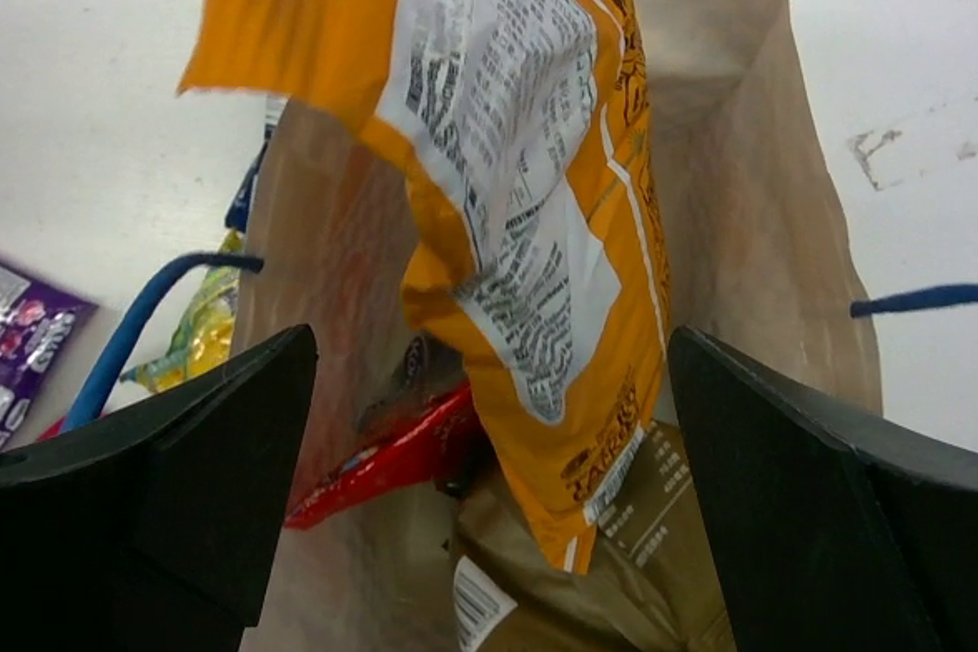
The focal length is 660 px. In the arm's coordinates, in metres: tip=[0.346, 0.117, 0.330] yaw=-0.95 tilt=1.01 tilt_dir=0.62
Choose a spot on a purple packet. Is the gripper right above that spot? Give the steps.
Purple packet: pixel (12, 320)
Going straight down, the gripper lands at: (491, 342)
Error right in the picture ≈ -0.332 m
Error up in the picture ≈ 0.019 m
Picture right, in the arm's axes = (cos(yaw), sin(yaw)) = (cos(-0.95), sin(-0.95)) = (0.582, -0.813)
Picture up, in the arm's axes = (-sin(yaw), cos(yaw)) = (0.813, 0.582)
Move = error right × picture right + error up × picture up = -0.332 × (0.582, -0.813) + 0.019 × (0.813, 0.582) = (-0.178, 0.281) m
Goal = tip + move = (0.346, 0.117) + (-0.178, 0.281) = (0.168, 0.398) m
Distance to move = √((-0.178)² + 0.281²) = 0.333 m
Lined up (within 0.02 m)? 0.333 ≥ 0.02, so no
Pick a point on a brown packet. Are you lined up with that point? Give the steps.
Brown packet: pixel (647, 594)
Going straight down, the gripper lands at: (491, 342)
Error right in the picture ≈ 0.059 m
Error up in the picture ≈ -0.094 m
Picture right, in the arm's axes = (cos(yaw), sin(yaw)) = (cos(-0.95), sin(-0.95)) = (0.582, -0.813)
Picture up, in the arm's axes = (-sin(yaw), cos(yaw)) = (0.813, 0.582)
Move = error right × picture right + error up × picture up = 0.059 × (0.582, -0.813) + (-0.094) × (0.813, 0.582) = (-0.042, -0.103) m
Goal = tip + move = (0.346, 0.117) + (-0.042, -0.103) = (0.304, 0.014) m
Distance to move = √((-0.042)² + (-0.103)²) = 0.111 m
Lined up (within 0.02 m)? 0.111 ≥ 0.02, so no
